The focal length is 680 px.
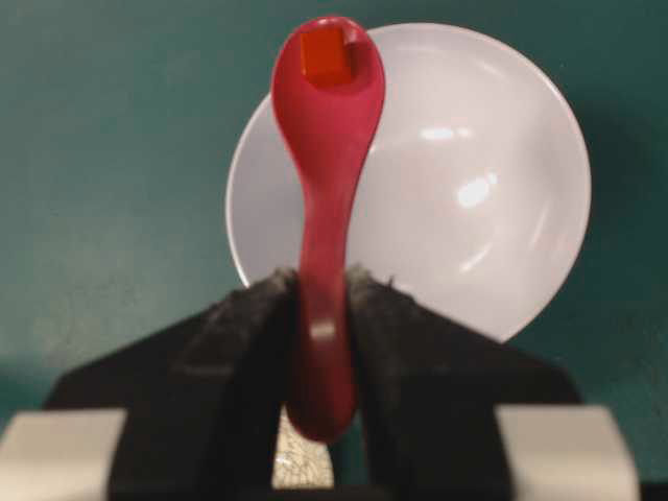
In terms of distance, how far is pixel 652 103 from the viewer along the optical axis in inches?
12.90

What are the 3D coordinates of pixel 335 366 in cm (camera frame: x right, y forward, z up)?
(0.1, 15.3, -2.4)

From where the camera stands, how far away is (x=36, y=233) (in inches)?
15.90

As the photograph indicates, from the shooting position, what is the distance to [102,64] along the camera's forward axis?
420 millimetres

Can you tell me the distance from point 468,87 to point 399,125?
4.3 centimetres

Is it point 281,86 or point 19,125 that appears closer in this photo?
point 281,86

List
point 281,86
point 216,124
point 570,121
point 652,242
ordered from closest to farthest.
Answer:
point 281,86, point 570,121, point 652,242, point 216,124

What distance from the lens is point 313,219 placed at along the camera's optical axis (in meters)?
0.17

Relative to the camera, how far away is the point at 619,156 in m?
0.33

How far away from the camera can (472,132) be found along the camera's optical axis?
31.9 centimetres

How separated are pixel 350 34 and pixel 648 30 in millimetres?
229

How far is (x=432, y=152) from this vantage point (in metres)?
0.33

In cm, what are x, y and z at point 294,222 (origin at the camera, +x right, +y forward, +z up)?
(-1.7, 32.4, 1.8)

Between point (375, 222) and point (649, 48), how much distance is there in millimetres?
160

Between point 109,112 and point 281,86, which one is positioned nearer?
point 281,86

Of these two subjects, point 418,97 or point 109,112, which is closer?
point 418,97

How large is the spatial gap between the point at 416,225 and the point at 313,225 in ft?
0.57

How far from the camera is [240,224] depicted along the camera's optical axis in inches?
11.84

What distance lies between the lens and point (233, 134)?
385 mm

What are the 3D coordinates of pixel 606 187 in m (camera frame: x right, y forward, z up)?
(0.133, 0.325, 0.035)

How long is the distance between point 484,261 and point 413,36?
0.11m

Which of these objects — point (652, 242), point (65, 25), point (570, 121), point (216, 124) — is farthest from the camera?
point (65, 25)

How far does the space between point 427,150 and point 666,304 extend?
0.429ft
